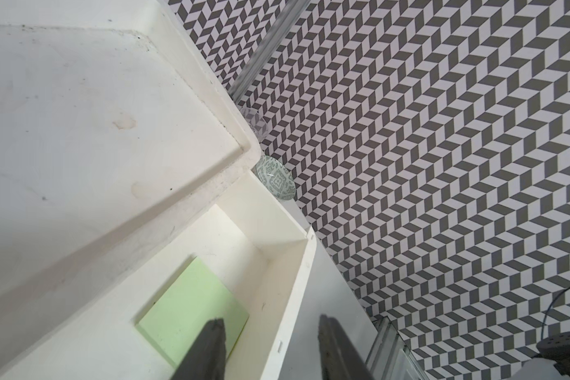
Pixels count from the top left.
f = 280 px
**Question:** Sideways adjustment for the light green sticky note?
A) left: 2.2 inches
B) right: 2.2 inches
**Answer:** A

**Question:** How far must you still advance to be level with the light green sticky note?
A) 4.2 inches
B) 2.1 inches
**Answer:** A

